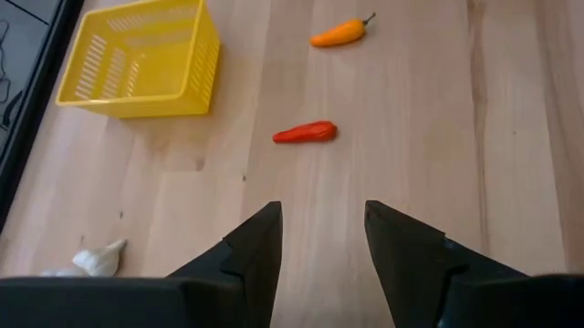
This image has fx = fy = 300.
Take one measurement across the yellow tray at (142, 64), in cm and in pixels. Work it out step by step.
Actual size ≈ 15.1 cm
Opposite edges: (69, 58), (217, 58)
Apparent size = 217 − 69 = 148 px
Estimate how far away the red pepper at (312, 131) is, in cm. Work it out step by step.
Actual size ≈ 5.4 cm
Opposite edges: (276, 133), (336, 130)
Apparent size = √((336 − 276)² + (133 − 130)²) = 60 px
Distance from the camera = focal length × actual size / apparent size = 300 × 5.4 / 60 = 27.0 cm
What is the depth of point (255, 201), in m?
0.261
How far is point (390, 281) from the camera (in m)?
0.085
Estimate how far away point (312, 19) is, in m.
0.302
